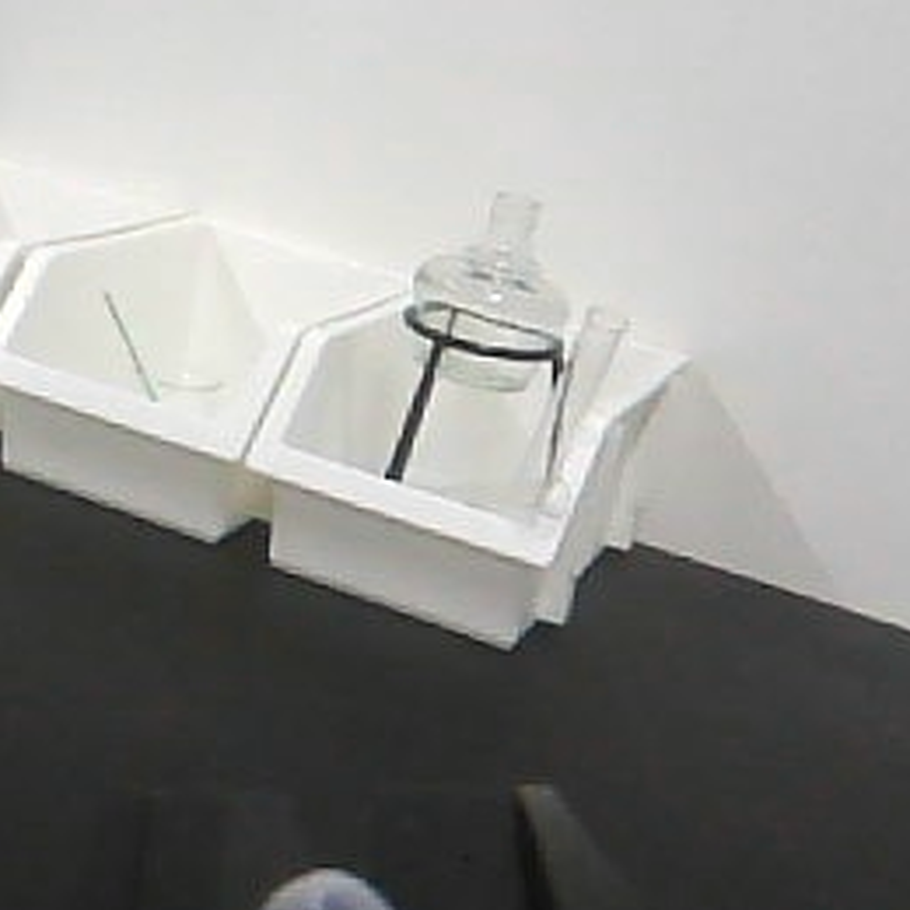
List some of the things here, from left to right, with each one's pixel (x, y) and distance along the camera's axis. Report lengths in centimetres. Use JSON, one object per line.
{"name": "black ring stand", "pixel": [435, 323], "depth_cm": 84.5}
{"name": "white plastic bin", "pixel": [456, 540], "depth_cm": 78.7}
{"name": "clear glass flask", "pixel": [491, 295], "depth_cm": 84.2}
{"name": "clear glass tube", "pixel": [603, 330], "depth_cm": 97.2}

